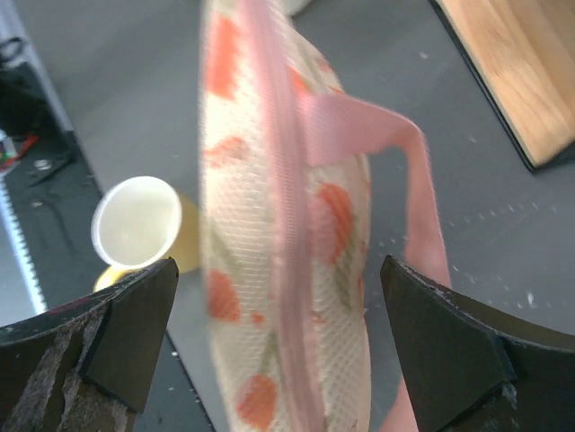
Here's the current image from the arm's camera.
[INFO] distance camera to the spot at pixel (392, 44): 0.403 m.
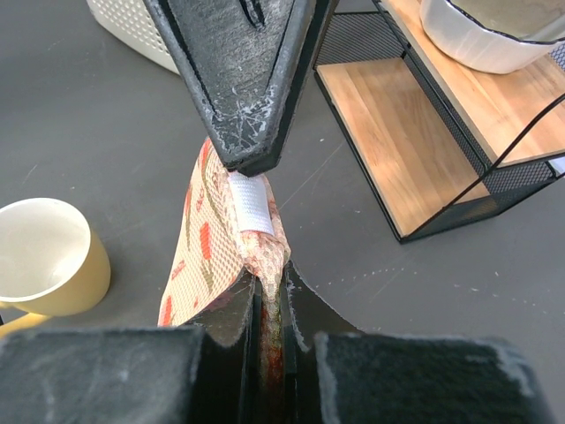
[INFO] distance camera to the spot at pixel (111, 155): 0.408 m.
